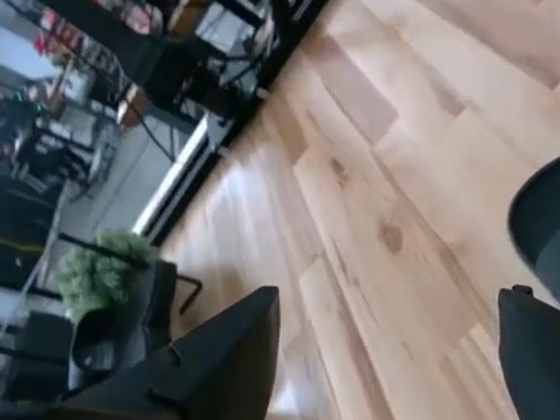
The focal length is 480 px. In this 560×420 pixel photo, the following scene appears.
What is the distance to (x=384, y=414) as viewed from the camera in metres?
0.324

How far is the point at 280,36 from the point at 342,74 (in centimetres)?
16.9

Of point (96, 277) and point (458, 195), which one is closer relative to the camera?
point (458, 195)

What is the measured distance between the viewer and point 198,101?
732 mm

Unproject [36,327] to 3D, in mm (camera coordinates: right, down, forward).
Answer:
(-1666, 820, 3561)

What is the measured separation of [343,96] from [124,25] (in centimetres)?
30.1

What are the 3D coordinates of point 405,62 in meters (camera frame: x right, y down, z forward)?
(0.124, -0.145, 0.463)

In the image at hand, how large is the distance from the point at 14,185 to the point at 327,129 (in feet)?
16.906

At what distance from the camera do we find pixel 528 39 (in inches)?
13.35

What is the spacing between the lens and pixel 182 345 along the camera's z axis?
7.8 centimetres

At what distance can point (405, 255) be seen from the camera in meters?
0.364

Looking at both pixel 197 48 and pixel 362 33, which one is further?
pixel 197 48

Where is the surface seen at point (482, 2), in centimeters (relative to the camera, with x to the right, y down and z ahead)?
(17.6, -18.1, 40.0)

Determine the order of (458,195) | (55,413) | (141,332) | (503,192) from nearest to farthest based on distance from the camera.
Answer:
(55,413), (503,192), (458,195), (141,332)

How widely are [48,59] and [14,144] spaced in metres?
0.885

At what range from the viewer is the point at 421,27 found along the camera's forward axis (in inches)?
18.19

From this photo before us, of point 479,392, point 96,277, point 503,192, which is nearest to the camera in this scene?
point 479,392

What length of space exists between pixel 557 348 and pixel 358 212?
1.201 feet

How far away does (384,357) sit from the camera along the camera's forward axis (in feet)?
1.128

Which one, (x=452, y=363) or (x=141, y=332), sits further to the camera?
(x=141, y=332)

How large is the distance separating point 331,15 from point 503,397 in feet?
1.790

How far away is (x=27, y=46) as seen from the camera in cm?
507.7

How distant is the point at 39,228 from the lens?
4.965 m
